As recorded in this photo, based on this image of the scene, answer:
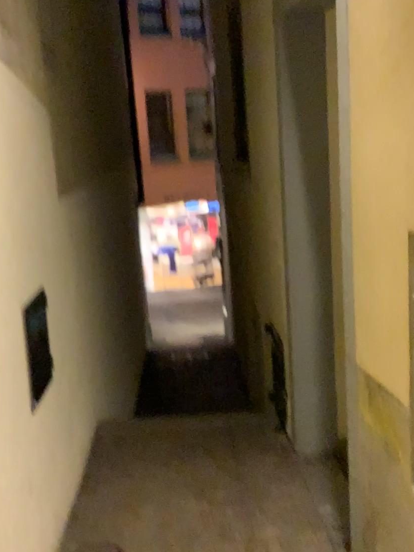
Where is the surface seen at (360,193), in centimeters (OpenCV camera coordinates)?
(56, -30, 289)

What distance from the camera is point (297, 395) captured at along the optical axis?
468 centimetres

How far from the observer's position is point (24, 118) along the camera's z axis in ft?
12.9

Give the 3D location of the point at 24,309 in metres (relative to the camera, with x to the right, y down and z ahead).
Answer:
(-0.83, 0.15, 3.67)

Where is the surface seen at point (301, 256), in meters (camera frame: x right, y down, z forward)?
(0.54, -0.11, 4.59)

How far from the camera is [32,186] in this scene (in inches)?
161

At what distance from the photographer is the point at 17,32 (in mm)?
3819

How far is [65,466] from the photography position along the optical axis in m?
4.44

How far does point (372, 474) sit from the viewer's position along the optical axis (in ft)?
9.90

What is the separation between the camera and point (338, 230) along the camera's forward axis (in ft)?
12.2

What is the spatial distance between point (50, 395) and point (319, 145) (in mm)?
2034

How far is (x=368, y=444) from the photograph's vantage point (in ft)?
9.96

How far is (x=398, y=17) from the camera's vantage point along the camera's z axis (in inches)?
87.4

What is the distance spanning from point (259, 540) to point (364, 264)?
182 centimetres
